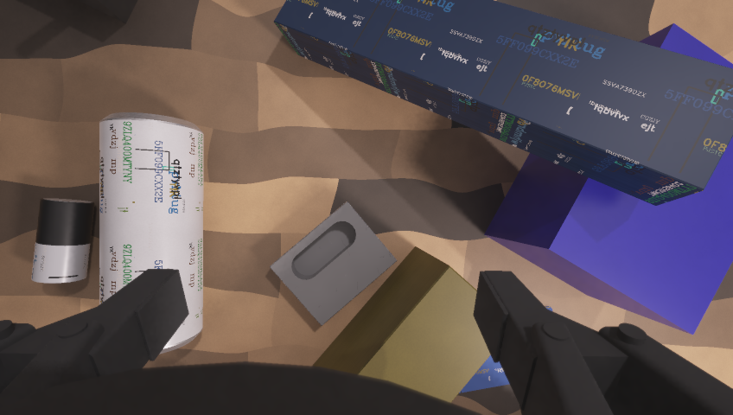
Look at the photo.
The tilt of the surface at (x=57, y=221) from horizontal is 19°.
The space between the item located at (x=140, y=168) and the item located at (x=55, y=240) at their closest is 2 cm.
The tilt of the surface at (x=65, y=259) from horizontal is 43°.
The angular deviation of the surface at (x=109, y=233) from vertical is 66°.
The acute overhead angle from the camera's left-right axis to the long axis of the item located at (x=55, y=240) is 83°.
